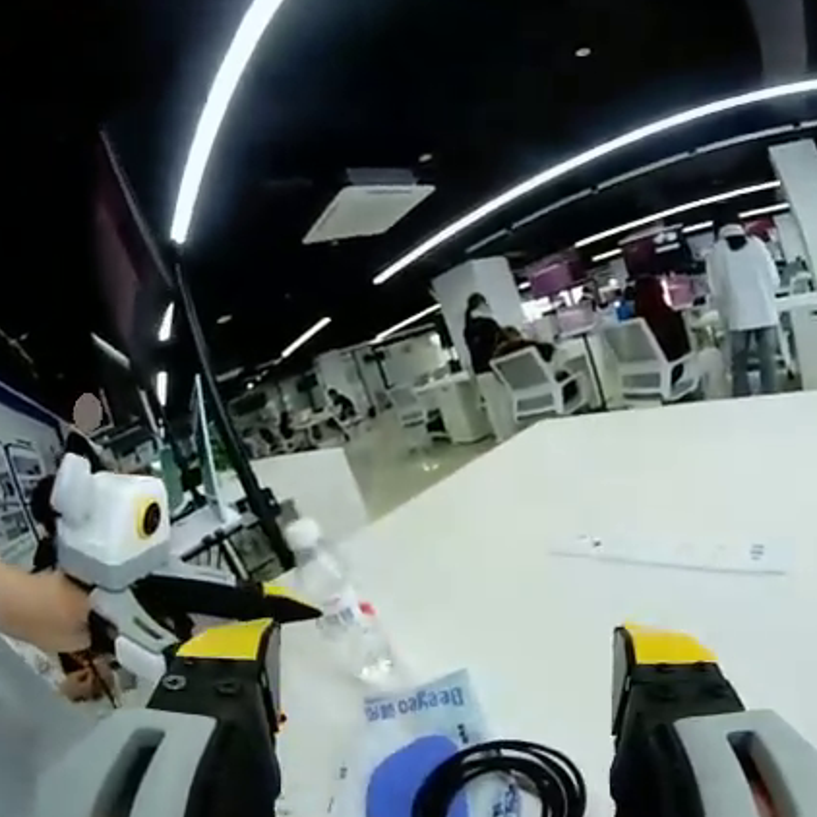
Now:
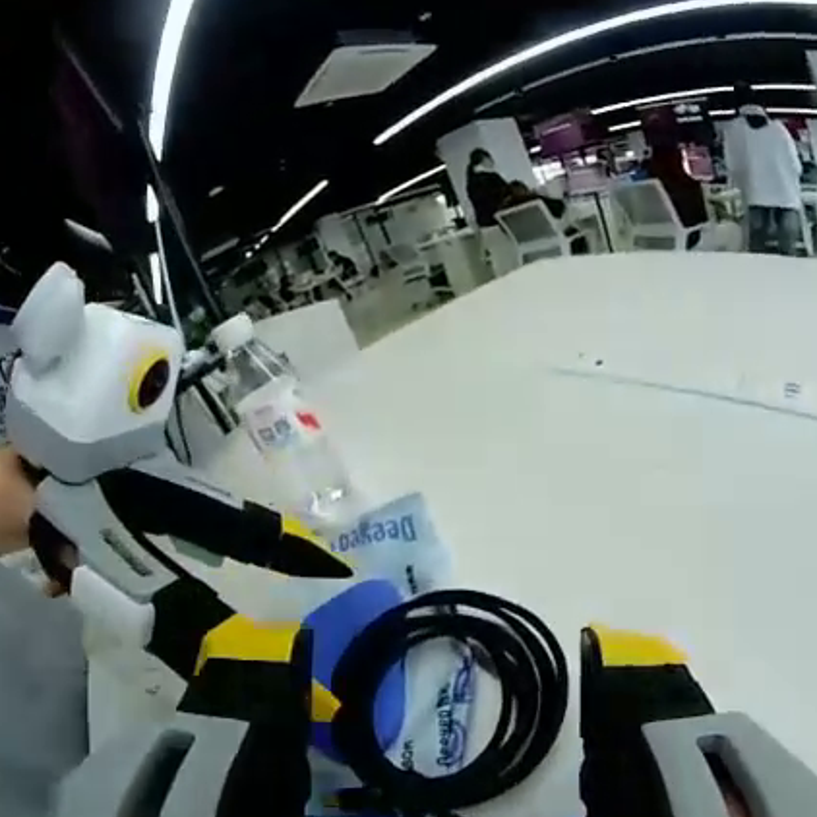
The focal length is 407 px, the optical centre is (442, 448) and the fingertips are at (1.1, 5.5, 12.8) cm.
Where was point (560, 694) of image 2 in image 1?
[580, 805]
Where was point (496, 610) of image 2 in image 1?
[531, 751]
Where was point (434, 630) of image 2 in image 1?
[485, 768]
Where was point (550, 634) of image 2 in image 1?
[573, 765]
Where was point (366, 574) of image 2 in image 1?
[426, 731]
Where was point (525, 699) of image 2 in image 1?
[557, 809]
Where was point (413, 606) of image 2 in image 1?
[467, 753]
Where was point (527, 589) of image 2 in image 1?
[551, 736]
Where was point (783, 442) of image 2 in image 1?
[748, 600]
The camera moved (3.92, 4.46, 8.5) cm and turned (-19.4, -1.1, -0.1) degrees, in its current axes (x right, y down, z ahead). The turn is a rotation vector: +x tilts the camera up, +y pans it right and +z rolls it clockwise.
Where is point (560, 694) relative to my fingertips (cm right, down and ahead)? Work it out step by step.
In image 1: (580, 805)
Lens distortion: too large to triangulate
Estimated depth ≈ 13.9 cm
Right of the camera ≈ 4.8 cm
Down from the camera ≈ 10.0 cm
From the fingertips = (right, down, depth) - fingertips = (4.8, 10.0, 13.9) - (1.1, 5.5, 12.8) = (3.7, 4.5, 1.1) cm
Would closing now pinch that exact spot? no
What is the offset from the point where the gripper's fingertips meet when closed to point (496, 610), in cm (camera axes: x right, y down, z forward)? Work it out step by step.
In image 1: (531, 751)
Lens distortion: too large to triangulate
Estimated depth ≈ 18.2 cm
Right of the camera ≈ 2.6 cm
Down from the camera ≈ 7.7 cm
From the fingertips = (right, down, depth) - fingertips = (2.6, 7.7, 18.2) - (1.1, 5.5, 12.8) = (1.5, 2.2, 5.4) cm
Would closing now pinch that exact spot? no
